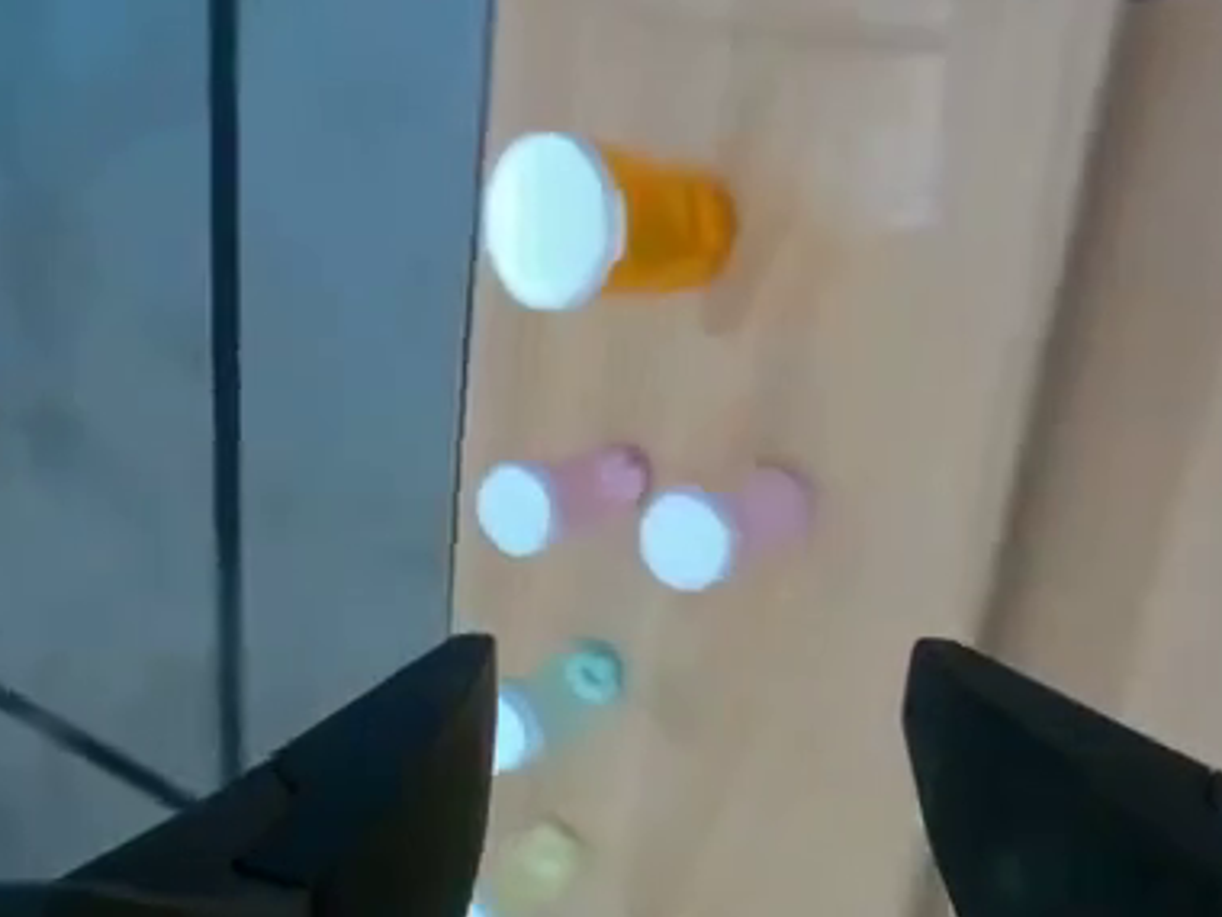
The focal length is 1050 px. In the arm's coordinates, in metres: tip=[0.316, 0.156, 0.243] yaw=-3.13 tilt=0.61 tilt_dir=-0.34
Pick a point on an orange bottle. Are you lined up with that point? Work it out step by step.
Orange bottle: at (609, 223)
Where the gripper would land if lowered straight down: (1094, 473)
Gap right in the image ≈ -0.099 m
Gap up in the image ≈ 0.068 m
Image right, in the arm's axes = (cos(yaw), sin(yaw)) = (cos(-3.13), sin(-3.13)) = (-1.000, -0.012)
Image up, in the arm's axes = (-sin(yaw), cos(yaw)) = (0.012, -1.000)
Move = gap right × image right + gap up × image up = -0.099 × (-1.000, -0.012) + 0.068 × (0.012, -1.000) = (0.100, -0.067) m
Target = tip + move = (0.316, 0.156) + (0.100, -0.067) = (0.416, 0.089) m
Distance to move = √(0.100² + (-0.067)²) = 0.120 m
Lined up (within 0.02 m)? 0.120 ≥ 0.02, so no
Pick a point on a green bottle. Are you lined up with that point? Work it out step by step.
Green bottle: at (554, 699)
Where the gripper would land if lowered straight down: (1094, 473)
Gap right in the image ≈ -0.155 m
Gap up in the image ≈ -0.080 m
Image right, in the arm's axes = (cos(yaw), sin(yaw)) = (cos(-3.13), sin(-3.13)) = (-1.000, -0.012)
Image up, in the arm's axes = (-sin(yaw), cos(yaw)) = (0.012, -1.000)
Move = gap right × image right + gap up × image up = -0.155 × (-1.000, -0.012) + (-0.080) × (0.012, -1.000) = (0.154, 0.082) m
Target = tip + move = (0.316, 0.156) + (0.154, 0.082) = (0.470, 0.238) m
Distance to move = √(0.154² + 0.082²) = 0.174 m
Lined up (within 0.02 m)? 0.174 ≥ 0.02, so no
